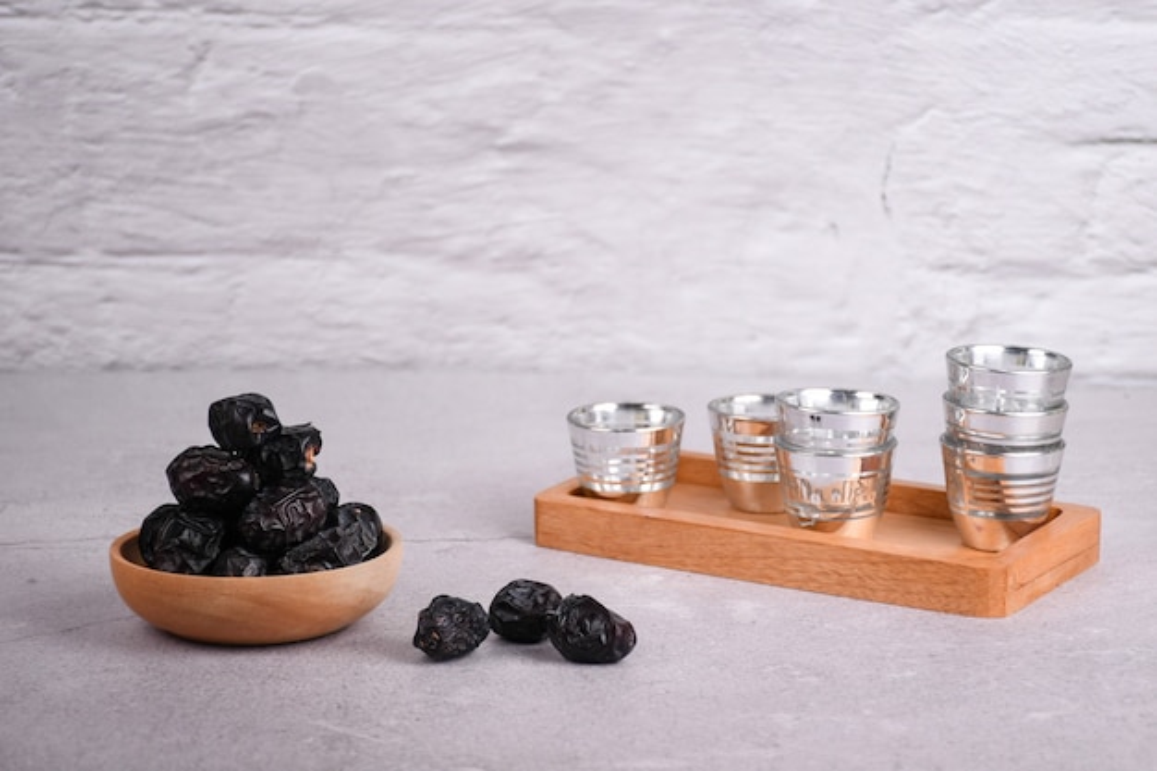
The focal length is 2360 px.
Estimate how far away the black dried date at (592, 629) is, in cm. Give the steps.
Endpoints: (547, 633), (636, 633)
Real size ≈ 3.3 cm
Size in pixels = 636 − 547 = 89 px
Depth = focal length × real size ÷ size in pixels = 2360 × 3.3 ÷ 89 = 87.5 cm
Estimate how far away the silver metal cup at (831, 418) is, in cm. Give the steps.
Endpoints: (778, 416), (897, 418)
Real size ≈ 4.9 cm
Size in pixels = √((897 − 778)² + (418 − 416)²) = 119 px
Depth = focal length × real size ÷ size in pixels = 2360 × 4.9 ÷ 119 = 97.2 cm
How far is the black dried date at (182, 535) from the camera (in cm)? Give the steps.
Endpoints: (137, 538), (225, 538)
Real size ≈ 3.3 cm
Size in pixels = 225 − 137 = 88 px
Depth = focal length × real size ÷ size in pixels = 2360 × 3.3 ÷ 88 = 88.5 cm
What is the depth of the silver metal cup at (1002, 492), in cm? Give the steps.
Endpoints: (941, 449), (1065, 449)
Real size ≈ 5.1 cm
Size in pixels = 1065 − 941 = 124 px
Depth = focal length × real size ÷ size in pixels = 2360 × 5.1 ÷ 124 = 97.1 cm
